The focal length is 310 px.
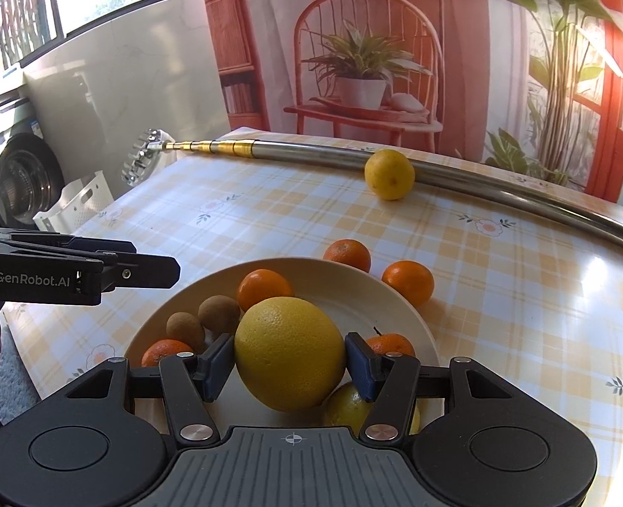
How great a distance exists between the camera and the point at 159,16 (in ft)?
2.894

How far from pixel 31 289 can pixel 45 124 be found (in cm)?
153.5

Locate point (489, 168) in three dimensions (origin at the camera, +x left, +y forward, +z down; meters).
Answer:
(-0.273, 0.414, -0.132)

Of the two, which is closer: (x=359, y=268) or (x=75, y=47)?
(x=359, y=268)

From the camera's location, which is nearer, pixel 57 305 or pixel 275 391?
pixel 275 391

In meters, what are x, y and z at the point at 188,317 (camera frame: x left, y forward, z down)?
(0.083, 0.199, 0.043)

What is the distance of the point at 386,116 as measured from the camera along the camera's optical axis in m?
0.743

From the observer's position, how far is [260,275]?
213mm

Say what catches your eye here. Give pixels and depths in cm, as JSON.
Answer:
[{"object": "pole", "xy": [494, 185], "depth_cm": 31.5}, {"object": "bowl", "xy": [405, 309], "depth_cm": 19.0}, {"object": "lemon", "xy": [389, 174], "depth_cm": 31.4}, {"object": "large yellow fruit", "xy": [290, 353], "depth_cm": 11.2}]

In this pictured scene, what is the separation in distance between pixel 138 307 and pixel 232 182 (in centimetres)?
22.9

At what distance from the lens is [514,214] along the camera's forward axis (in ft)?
1.004

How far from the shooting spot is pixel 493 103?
0.571m

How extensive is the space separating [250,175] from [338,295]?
27.1cm

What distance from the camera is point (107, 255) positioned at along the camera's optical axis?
13.1cm

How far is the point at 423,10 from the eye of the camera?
0.514 metres

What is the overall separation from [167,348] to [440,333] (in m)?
0.181

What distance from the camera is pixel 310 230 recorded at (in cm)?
31.3

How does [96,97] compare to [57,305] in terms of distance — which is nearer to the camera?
[57,305]
